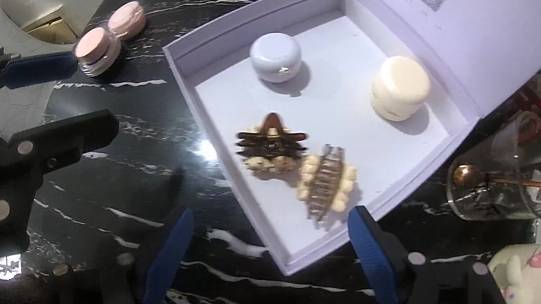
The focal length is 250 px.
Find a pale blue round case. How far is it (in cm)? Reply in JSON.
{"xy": [276, 62], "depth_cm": 22.2}
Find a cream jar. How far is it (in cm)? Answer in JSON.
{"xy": [400, 94], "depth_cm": 19.2}
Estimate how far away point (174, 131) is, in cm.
24.7
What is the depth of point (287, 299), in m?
0.189
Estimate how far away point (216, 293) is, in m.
0.193
